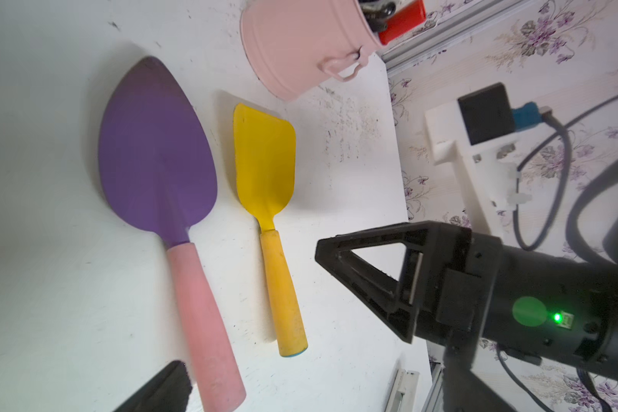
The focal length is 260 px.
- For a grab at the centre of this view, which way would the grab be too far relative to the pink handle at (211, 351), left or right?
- right
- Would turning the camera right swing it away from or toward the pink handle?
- away from
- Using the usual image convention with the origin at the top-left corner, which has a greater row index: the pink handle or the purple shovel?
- the pink handle
